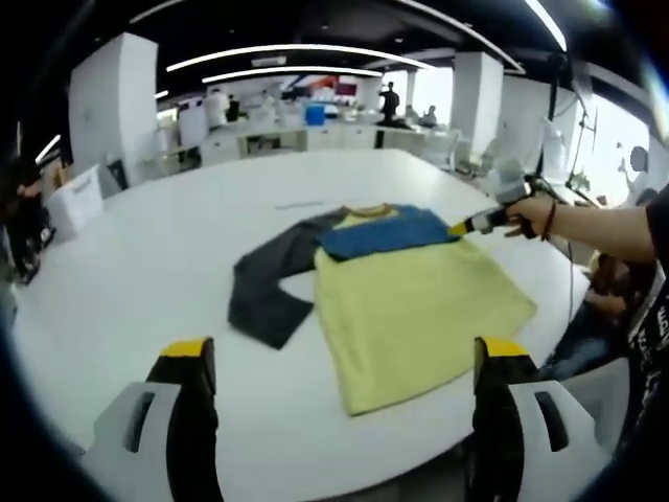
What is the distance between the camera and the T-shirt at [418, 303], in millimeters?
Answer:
approximately 308 millimeters
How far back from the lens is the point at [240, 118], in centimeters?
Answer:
approximately 408.0 centimeters
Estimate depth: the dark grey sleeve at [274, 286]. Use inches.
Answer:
approximately 12.8 inches
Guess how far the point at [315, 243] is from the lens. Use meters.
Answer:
approximately 0.418 meters
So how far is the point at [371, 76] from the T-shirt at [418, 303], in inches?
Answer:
approximately 276.4 inches
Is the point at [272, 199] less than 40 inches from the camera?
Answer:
yes
